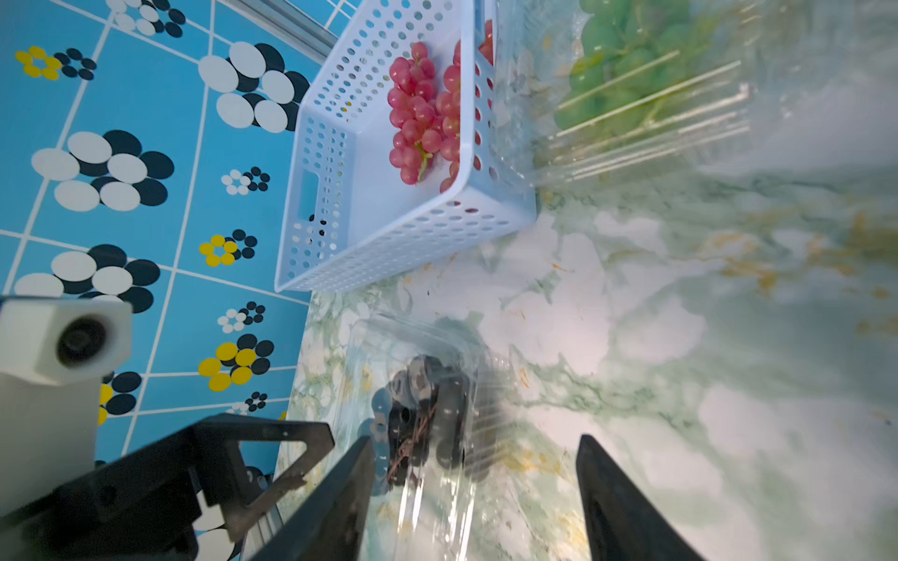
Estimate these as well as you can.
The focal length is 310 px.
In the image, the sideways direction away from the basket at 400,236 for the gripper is right.
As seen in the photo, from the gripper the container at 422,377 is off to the left.
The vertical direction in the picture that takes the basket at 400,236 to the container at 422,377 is down.
